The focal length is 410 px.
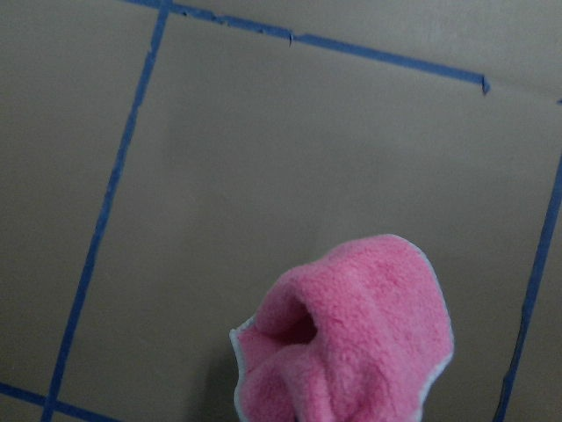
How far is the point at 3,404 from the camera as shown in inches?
15.09

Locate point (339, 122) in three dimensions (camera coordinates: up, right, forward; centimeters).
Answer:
(8.0, 5.3, 37.6)

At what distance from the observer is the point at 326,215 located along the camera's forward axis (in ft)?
1.22

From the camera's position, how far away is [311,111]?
14.87 inches

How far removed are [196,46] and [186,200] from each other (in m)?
0.15

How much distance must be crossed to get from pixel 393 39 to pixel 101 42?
280 mm

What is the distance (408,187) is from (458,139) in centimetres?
6.3

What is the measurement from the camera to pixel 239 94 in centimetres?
38.3

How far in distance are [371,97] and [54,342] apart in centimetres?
37.5

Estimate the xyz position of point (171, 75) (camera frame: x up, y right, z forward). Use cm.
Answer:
(12.8, -10.5, 38.8)

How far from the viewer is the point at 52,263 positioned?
1.270ft

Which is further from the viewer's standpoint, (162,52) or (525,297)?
(162,52)

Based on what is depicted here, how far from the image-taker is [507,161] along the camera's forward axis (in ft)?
1.20

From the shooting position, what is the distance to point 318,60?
1.245ft

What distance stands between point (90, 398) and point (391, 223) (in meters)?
0.32

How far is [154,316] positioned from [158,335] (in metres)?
0.02

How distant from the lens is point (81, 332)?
1.254ft

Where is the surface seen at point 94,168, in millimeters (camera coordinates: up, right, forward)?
(39, -180, 388)

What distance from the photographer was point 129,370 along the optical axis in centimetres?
37.8

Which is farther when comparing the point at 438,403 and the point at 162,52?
the point at 162,52
